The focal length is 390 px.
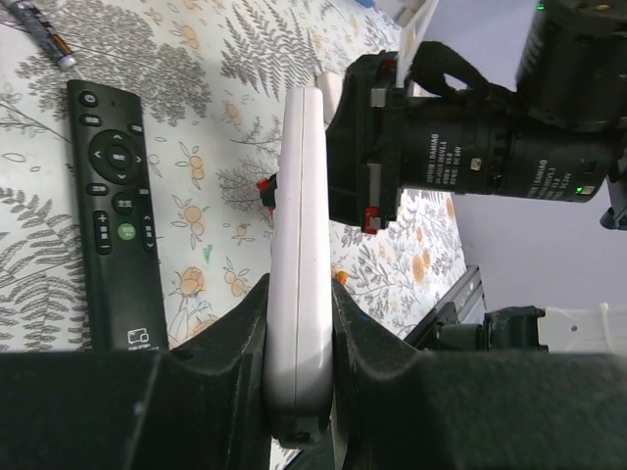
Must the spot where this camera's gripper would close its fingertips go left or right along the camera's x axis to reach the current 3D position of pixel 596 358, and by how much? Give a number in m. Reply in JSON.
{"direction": "right", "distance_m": 0.028}

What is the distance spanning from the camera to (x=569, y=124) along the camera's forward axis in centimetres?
17.7

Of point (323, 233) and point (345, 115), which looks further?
point (345, 115)

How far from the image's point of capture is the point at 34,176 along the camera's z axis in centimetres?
18.2

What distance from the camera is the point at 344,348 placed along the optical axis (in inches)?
3.47

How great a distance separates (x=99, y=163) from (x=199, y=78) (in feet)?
0.37

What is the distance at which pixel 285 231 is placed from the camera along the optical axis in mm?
111

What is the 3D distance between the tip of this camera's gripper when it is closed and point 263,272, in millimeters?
150

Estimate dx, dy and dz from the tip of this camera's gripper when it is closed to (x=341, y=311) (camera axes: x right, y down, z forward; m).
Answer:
(0.011, 0.003, -0.041)

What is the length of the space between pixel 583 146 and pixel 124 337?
25.0 centimetres

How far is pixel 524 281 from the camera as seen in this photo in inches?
28.67

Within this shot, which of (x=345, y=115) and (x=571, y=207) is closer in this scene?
(x=345, y=115)

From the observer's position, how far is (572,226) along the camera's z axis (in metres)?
0.66

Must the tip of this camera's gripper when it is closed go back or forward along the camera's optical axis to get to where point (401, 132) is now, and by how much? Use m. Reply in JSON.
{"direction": "forward", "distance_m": 0.055}

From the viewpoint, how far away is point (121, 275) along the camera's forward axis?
19.4 cm

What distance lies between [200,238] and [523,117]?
7.96 inches

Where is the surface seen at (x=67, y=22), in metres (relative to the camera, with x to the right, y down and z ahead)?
(-0.129, -0.117, 0.205)

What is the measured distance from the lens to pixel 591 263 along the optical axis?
25.96 inches

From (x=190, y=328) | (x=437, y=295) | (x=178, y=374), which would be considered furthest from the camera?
(x=437, y=295)

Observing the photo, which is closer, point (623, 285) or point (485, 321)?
point (485, 321)

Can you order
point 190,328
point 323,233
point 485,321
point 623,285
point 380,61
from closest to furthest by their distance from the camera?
1. point 323,233
2. point 380,61
3. point 190,328
4. point 485,321
5. point 623,285

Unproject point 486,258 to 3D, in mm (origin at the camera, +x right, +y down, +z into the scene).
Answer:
(358, 40, 757)

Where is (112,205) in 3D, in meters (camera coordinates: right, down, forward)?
(-0.099, -0.017, 0.196)

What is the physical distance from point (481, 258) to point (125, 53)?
0.72m

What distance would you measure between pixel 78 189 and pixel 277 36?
0.25 meters

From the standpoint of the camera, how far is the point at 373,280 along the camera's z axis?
1.419ft

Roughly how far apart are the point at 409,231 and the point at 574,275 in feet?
1.23
